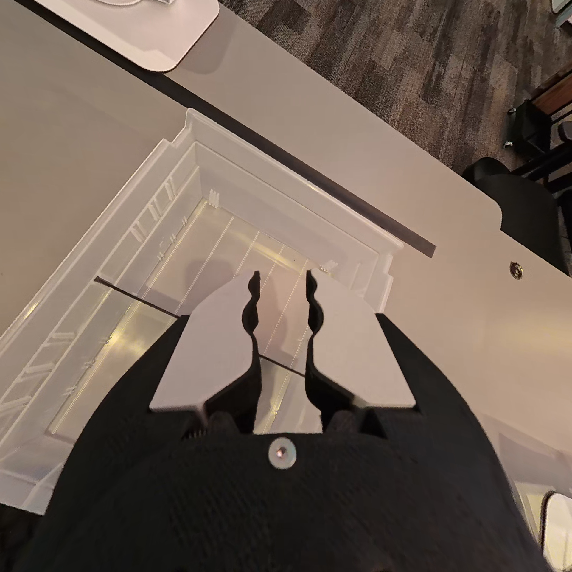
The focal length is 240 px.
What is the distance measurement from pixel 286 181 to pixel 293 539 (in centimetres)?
21.5

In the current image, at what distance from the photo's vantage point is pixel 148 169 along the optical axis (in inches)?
6.58

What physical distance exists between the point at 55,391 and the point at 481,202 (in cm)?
62.2

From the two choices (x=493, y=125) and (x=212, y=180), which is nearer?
(x=212, y=180)

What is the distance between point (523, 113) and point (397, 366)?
2534mm

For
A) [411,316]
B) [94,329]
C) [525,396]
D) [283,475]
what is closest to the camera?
[283,475]

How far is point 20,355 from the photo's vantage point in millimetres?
140

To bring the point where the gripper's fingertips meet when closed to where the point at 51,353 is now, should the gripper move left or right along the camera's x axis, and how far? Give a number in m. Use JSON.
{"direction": "left", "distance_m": 0.157}

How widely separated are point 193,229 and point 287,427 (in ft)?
0.79

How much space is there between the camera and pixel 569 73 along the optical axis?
1.48 metres

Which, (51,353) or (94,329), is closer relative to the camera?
(51,353)

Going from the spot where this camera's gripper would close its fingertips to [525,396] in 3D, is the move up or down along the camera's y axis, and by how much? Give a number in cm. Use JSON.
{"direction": "down", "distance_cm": 19.1}

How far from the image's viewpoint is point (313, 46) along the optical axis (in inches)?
53.37

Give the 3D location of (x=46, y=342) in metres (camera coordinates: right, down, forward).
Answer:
(-0.153, 0.036, 0.153)

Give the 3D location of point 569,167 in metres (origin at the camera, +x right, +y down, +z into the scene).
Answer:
(2.237, -0.936, 1.892)

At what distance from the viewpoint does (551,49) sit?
2.19m

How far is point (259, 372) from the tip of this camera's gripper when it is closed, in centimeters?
7.6

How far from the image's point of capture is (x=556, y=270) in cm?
49.9

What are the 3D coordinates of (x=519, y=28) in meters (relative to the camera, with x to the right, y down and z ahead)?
(2.036, -2.249, 2.095)

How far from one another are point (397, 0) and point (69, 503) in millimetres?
2717

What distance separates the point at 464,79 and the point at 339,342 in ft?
8.38

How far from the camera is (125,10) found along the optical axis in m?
0.29

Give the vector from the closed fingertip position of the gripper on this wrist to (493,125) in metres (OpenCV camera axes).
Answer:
(1.476, -1.135, 1.563)

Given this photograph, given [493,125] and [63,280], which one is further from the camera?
[493,125]

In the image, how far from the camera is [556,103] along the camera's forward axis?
1643 mm

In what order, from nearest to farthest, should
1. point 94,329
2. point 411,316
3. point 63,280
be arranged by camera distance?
point 63,280 < point 94,329 < point 411,316

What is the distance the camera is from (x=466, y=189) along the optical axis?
0.42 metres
